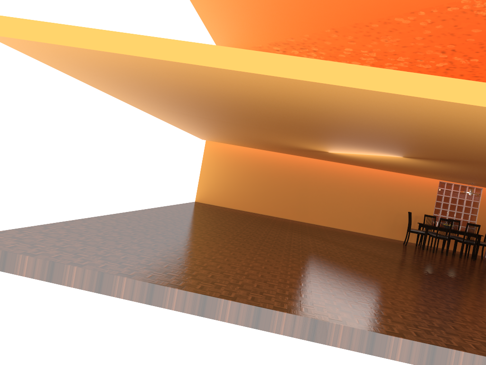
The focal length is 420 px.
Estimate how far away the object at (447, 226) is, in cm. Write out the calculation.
Opposite edges: (439, 226), (453, 224)
Real size ≈ 33.5 cm
Size in pixels = √((453 − 439)² + (226 − 224)²) = 14 px
Depth = focal length × real size / size in pixels = 420 × 33.5 / 14 = 1005.0 cm
